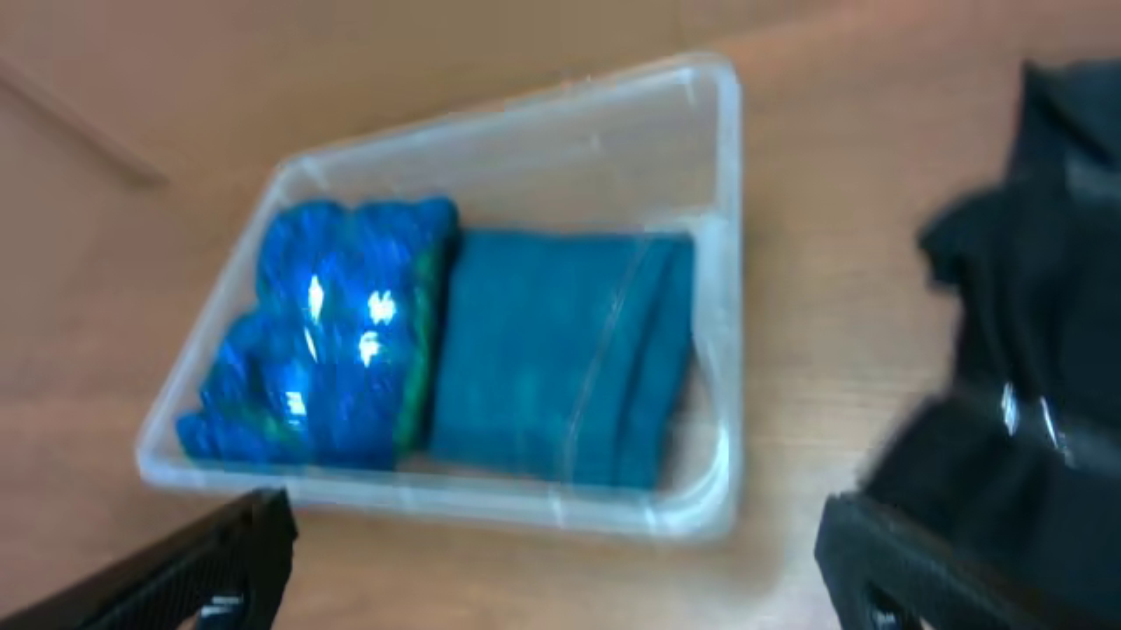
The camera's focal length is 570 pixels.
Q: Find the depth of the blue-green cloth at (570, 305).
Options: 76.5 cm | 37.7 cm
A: 37.7 cm
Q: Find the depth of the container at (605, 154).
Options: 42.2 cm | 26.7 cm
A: 42.2 cm
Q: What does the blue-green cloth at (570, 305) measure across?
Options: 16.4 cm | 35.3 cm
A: 16.4 cm
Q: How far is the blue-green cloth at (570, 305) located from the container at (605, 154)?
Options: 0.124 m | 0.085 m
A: 0.124 m
